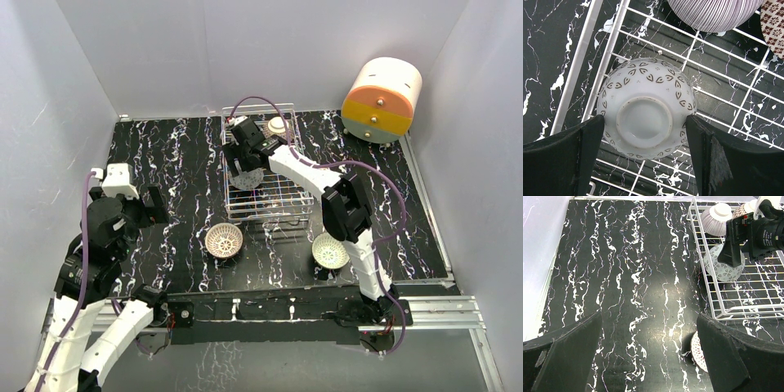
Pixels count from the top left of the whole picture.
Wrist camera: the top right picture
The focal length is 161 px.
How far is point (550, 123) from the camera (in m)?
0.245
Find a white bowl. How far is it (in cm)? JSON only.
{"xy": [645, 106], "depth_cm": 13.1}
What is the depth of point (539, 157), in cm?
6.0
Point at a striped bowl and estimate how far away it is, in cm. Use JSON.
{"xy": [714, 12], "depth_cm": 15.4}
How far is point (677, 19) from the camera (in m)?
0.220
